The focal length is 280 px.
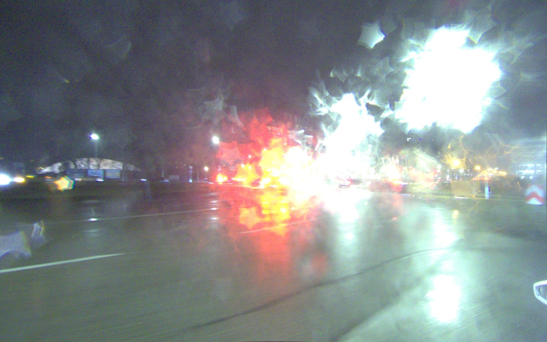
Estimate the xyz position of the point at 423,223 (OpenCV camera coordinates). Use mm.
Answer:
(4448, 1461, 8414)

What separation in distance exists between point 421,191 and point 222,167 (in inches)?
1672

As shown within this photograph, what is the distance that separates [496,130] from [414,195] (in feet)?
61.3

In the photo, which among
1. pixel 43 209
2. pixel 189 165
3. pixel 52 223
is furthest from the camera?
pixel 189 165

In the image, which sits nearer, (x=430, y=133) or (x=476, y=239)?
(x=476, y=239)

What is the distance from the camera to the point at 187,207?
36.1 ft

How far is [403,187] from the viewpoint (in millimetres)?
27888

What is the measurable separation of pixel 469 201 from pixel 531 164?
4202mm

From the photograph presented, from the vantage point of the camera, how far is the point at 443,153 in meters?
18.8

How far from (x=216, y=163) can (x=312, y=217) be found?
169 ft

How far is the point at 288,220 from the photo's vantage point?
28.9ft

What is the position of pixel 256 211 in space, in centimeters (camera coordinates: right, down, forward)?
(-70, 136, 1050)

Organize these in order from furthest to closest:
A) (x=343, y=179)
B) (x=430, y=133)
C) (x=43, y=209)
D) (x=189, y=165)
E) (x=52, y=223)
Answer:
1. (x=189, y=165)
2. (x=343, y=179)
3. (x=430, y=133)
4. (x=43, y=209)
5. (x=52, y=223)

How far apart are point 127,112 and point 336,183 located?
30.4m

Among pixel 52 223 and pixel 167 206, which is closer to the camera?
pixel 52 223

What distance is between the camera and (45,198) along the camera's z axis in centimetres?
1245

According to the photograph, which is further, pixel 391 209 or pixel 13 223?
pixel 391 209

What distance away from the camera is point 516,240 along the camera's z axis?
6.59 meters

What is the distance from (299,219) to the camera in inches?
344

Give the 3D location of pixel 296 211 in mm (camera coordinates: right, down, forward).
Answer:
(768, 1384, 10524)

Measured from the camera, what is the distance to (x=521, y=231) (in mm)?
7672

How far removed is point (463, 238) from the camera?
6680 mm

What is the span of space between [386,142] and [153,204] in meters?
40.2
